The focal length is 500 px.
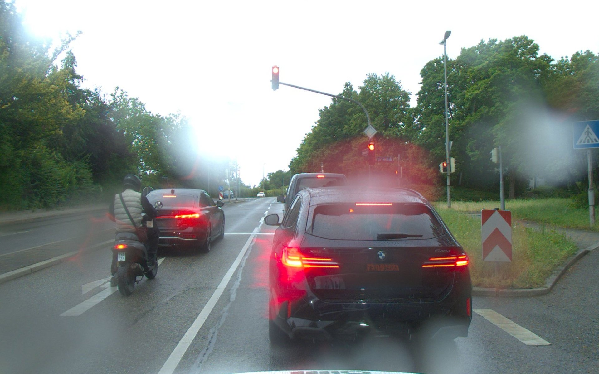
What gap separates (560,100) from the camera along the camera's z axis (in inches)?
706

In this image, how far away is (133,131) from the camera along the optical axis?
68.7m

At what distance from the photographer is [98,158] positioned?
1538 inches

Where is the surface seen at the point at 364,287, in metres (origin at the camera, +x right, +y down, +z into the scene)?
(0.49, 0.81, 4.15)

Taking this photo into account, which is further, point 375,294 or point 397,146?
point 397,146

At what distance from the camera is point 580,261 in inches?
393

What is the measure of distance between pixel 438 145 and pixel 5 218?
36.9 m

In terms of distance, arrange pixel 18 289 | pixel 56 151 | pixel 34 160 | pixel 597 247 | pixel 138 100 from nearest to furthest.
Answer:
pixel 18 289
pixel 597 247
pixel 34 160
pixel 56 151
pixel 138 100

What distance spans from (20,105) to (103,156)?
14.0 metres

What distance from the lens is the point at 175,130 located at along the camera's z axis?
79.1m

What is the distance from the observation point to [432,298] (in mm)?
4209

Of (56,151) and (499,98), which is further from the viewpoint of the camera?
(499,98)

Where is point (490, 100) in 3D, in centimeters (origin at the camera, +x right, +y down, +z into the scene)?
(1651, -704, 4465)

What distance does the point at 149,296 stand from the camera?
23.9 ft

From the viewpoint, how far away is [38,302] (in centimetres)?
668

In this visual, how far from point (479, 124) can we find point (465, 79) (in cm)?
503

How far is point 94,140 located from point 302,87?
2472 cm

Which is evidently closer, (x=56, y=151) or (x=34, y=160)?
(x=34, y=160)

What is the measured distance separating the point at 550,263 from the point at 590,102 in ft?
36.1

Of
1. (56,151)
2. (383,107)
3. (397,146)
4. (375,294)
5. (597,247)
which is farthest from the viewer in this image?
(383,107)

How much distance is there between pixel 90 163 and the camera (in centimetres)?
4007

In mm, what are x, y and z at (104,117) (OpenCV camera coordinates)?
(-16470, -5201, 41416)

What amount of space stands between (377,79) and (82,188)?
124 ft
